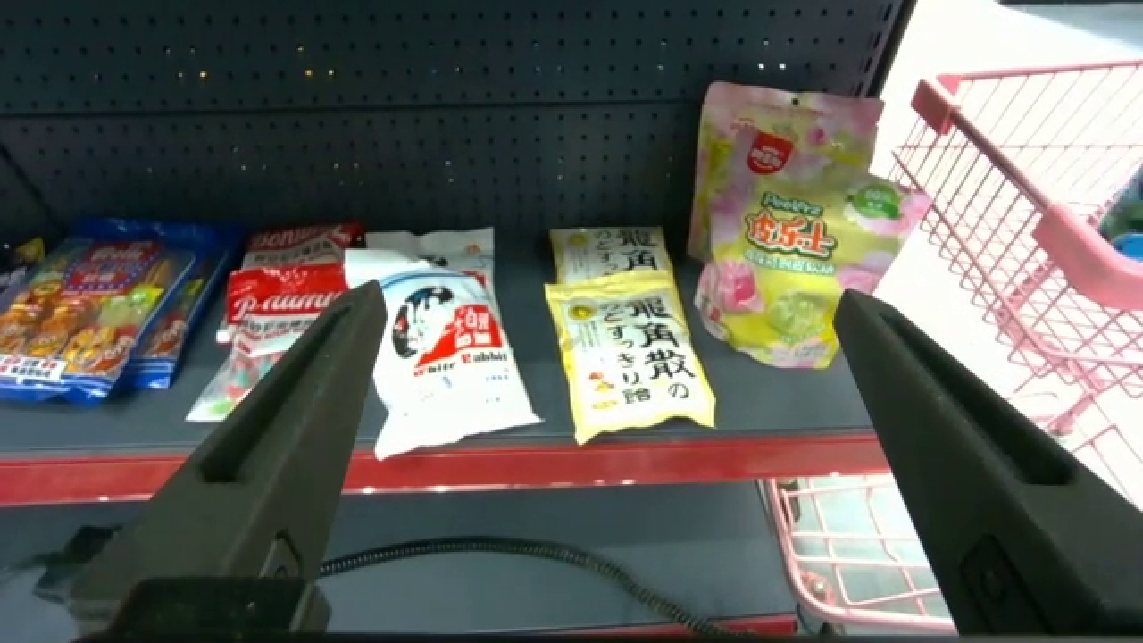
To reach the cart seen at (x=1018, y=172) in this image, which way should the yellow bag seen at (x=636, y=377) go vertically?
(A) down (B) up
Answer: B
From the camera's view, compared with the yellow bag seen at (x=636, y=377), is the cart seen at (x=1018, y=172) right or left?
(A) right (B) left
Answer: A
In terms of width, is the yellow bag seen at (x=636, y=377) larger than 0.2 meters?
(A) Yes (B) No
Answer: B
